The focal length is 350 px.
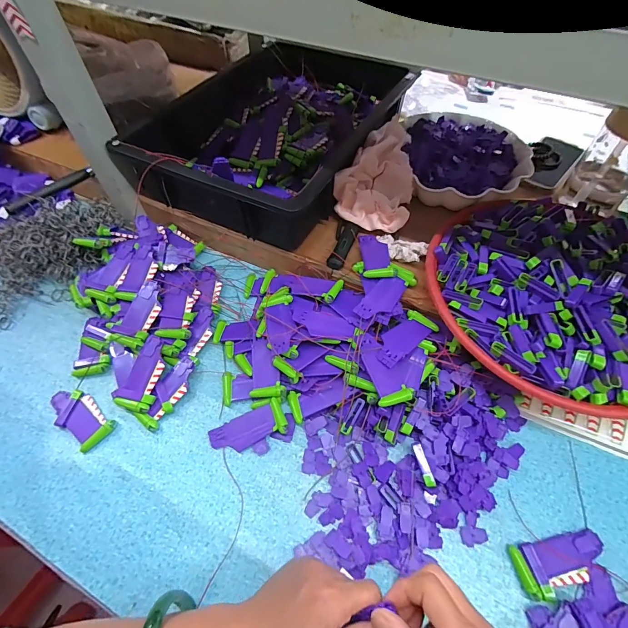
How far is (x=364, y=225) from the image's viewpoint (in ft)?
1.637

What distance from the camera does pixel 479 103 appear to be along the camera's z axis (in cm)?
87.5

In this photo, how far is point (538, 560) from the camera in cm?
33.5

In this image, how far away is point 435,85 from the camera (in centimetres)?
90.0

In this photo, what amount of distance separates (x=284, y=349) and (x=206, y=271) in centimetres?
20.0

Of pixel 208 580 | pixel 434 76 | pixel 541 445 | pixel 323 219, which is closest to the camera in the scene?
pixel 208 580

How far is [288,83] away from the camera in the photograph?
65.2 centimetres

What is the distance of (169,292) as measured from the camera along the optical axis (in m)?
0.476

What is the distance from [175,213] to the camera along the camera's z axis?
1.742 feet

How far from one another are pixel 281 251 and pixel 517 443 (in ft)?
1.252

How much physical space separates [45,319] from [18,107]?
42.8cm

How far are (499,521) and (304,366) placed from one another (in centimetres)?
26.2

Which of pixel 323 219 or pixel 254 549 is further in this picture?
pixel 323 219

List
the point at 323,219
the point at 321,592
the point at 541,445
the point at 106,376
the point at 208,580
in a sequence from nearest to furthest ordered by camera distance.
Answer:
1. the point at 321,592
2. the point at 208,580
3. the point at 541,445
4. the point at 106,376
5. the point at 323,219

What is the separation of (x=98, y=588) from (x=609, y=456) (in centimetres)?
55.8

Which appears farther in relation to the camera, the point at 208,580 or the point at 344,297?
the point at 344,297

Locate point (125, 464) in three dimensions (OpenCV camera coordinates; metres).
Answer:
(-0.215, 0.171, 0.396)

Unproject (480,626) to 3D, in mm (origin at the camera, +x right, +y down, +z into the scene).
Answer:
(112, 210, 233)

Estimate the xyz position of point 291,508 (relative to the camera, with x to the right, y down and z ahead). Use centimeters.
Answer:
(-2.3, 20.7, 37.0)

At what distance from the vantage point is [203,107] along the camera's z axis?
0.574 m

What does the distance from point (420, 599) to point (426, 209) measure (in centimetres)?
48.1

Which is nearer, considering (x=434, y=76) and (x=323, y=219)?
(x=323, y=219)

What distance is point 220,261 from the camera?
21.84 inches
